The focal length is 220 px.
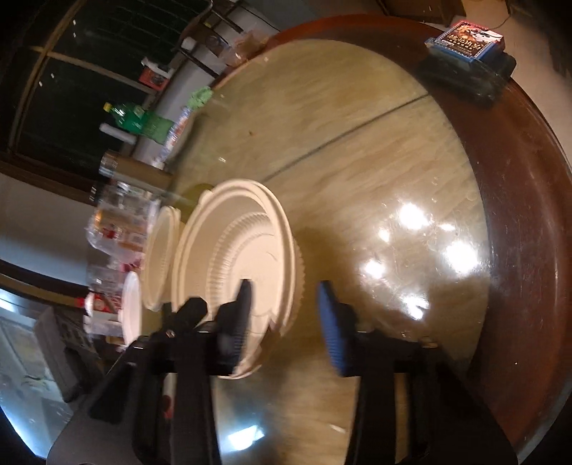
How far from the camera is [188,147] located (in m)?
0.511

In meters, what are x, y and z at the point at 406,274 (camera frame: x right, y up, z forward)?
(0.086, -0.028, 0.136)

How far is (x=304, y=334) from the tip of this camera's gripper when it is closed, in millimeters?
72

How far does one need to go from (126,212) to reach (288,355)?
1.830 feet

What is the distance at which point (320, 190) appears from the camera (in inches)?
8.00

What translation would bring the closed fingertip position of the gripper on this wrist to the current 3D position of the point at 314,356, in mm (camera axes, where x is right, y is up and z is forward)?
(25, -67, 36)

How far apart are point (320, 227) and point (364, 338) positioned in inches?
5.04

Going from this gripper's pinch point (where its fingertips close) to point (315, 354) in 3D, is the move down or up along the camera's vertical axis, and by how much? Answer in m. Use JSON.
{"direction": "down", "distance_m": 0.066}

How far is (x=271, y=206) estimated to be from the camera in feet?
0.411

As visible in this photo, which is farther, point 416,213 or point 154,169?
point 154,169

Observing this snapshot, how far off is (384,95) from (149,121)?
2.565 feet

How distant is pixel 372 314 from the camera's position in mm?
145

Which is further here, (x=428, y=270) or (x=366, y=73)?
(x=366, y=73)

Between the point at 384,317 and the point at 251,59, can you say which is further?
the point at 251,59

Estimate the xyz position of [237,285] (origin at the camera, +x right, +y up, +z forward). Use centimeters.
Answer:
(-4.4, -4.9, 20.1)

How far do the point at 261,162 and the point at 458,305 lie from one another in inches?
10.36

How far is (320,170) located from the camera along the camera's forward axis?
209 mm

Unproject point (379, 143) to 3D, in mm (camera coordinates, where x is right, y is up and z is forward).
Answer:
(85, 80, 171)

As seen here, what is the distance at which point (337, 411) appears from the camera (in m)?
0.135

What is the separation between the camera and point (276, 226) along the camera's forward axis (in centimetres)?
11.8

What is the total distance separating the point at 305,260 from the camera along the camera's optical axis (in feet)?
0.643

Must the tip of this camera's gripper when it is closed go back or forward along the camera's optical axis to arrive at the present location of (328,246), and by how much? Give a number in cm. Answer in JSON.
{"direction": "forward", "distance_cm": 5.6}

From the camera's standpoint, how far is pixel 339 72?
0.223 m

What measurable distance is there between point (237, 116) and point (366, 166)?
0.296 metres

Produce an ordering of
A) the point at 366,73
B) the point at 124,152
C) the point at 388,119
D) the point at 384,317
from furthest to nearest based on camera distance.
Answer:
1. the point at 124,152
2. the point at 366,73
3. the point at 388,119
4. the point at 384,317

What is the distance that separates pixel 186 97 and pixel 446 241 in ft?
5.421

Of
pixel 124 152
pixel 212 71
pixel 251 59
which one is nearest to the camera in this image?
pixel 251 59
